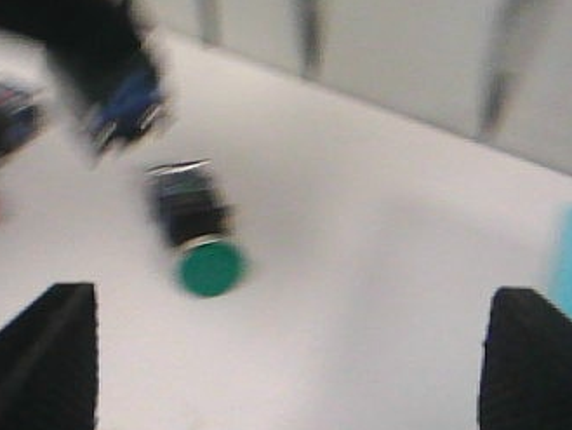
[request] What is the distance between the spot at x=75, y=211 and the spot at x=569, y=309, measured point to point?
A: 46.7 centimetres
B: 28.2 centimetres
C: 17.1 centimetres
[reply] B
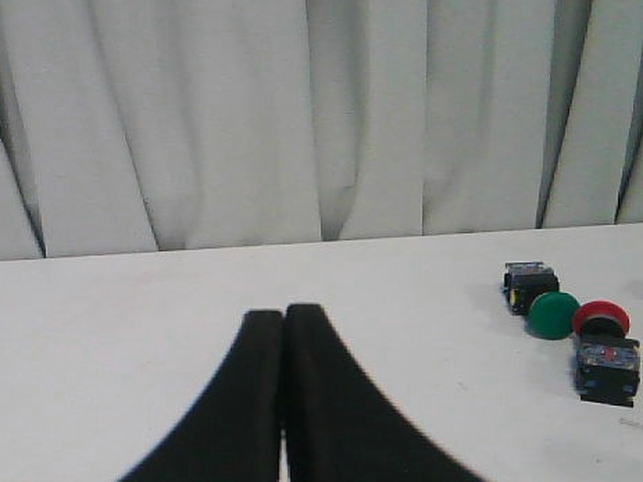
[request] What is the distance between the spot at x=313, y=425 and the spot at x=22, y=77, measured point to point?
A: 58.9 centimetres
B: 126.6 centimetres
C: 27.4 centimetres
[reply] A
